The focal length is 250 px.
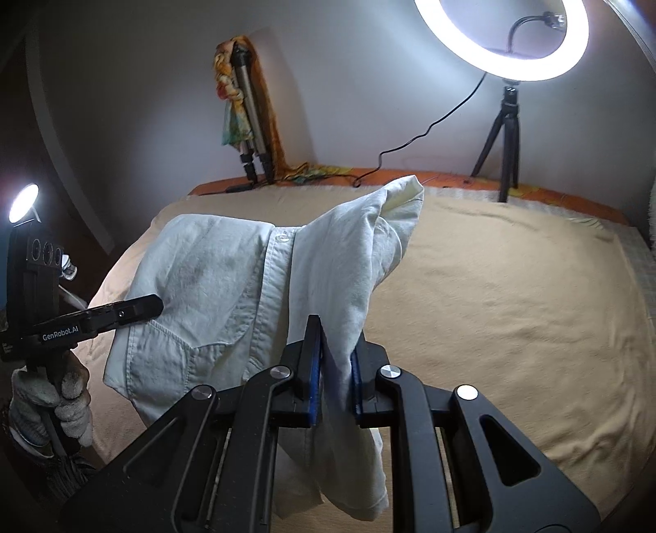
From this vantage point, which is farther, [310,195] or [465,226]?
[310,195]

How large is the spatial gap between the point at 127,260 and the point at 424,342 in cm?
59.0

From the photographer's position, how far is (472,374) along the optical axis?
0.183 meters

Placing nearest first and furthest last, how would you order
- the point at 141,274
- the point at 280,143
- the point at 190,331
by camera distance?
the point at 190,331 → the point at 141,274 → the point at 280,143

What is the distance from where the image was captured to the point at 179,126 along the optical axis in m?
0.527

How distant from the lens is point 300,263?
0.152 metres

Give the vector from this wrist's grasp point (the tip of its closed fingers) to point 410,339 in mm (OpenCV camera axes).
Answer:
(75, 39, 93)

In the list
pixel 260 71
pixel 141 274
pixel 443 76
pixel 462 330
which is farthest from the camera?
pixel 260 71

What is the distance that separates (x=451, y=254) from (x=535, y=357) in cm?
16.1

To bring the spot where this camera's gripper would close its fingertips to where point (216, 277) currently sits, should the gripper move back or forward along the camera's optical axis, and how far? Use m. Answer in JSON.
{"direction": "forward", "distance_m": 0.047}

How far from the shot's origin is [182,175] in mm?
658

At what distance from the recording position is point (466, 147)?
38.8 cm

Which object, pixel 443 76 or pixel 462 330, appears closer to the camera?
pixel 462 330

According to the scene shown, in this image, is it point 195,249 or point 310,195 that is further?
point 310,195

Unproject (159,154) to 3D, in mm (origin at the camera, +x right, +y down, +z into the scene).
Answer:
(-537, -331, 616)

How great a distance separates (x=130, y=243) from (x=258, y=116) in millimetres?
1284

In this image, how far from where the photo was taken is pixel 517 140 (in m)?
0.305

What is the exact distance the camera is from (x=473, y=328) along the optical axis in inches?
8.46

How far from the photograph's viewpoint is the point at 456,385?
181 mm

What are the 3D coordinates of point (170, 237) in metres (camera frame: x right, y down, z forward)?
(-0.147, -0.021, 0.200)

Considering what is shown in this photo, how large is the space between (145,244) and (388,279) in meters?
0.518

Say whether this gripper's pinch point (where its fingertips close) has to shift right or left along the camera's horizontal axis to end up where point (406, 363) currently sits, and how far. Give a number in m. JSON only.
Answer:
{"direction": "right", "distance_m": 0.068}

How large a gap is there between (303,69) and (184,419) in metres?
0.516

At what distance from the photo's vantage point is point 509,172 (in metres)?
0.307

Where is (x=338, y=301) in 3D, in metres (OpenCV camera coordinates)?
(0.004, 0.018, 0.109)

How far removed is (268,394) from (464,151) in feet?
1.616

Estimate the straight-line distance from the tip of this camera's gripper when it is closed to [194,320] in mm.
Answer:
106
